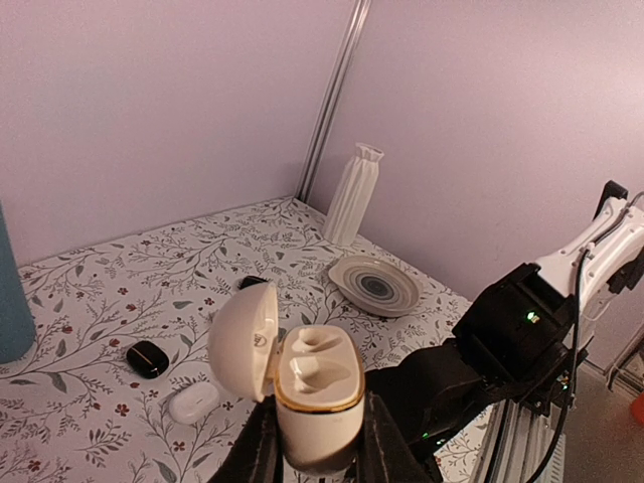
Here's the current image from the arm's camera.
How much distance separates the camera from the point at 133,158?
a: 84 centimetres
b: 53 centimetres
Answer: b: 53 centimetres
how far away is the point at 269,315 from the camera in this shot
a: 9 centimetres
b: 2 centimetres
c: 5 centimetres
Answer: a: 9 centimetres
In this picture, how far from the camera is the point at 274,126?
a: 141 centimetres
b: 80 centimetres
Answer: b: 80 centimetres
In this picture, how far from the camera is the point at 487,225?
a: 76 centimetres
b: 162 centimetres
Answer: a: 76 centimetres
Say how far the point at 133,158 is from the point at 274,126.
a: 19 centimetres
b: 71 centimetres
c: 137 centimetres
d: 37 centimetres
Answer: d: 37 centimetres
